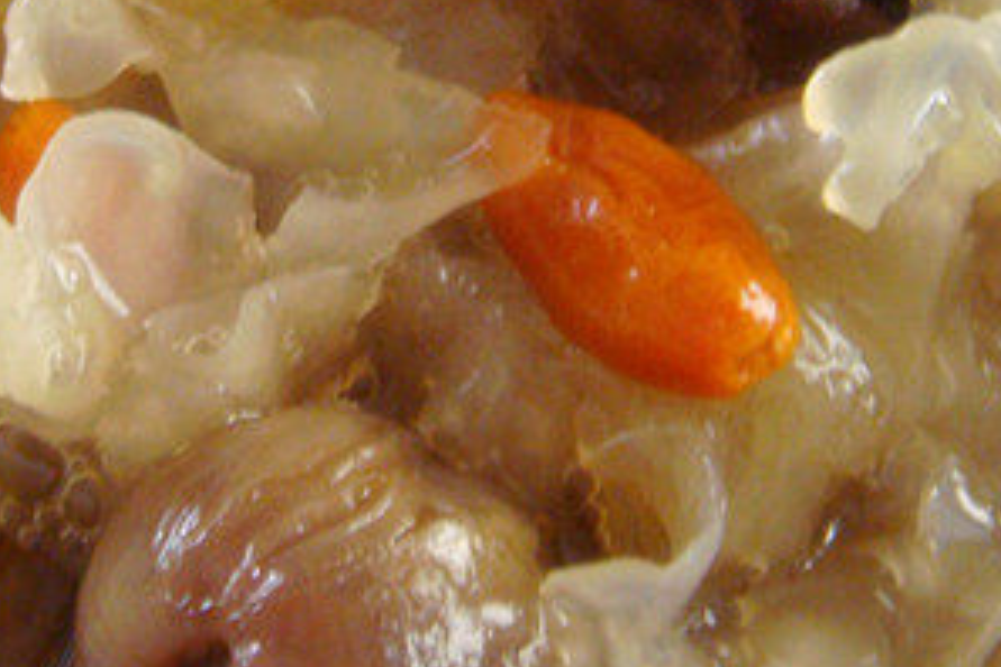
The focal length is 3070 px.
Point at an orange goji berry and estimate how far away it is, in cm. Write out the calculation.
Position in the image: (642, 254)
Endpoints: (490, 102), (770, 372)
Apparent span = √((770 − 490)² + (372 − 102)²) = 389 px
Actual span ≈ 1.7 cm
Distance from the camera = focal length × actual span ÷ apparent span = 3070 × 1.7 ÷ 389 = 13.4 cm
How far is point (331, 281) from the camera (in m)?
0.135
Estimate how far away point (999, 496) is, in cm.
13.7
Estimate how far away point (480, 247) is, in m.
0.140
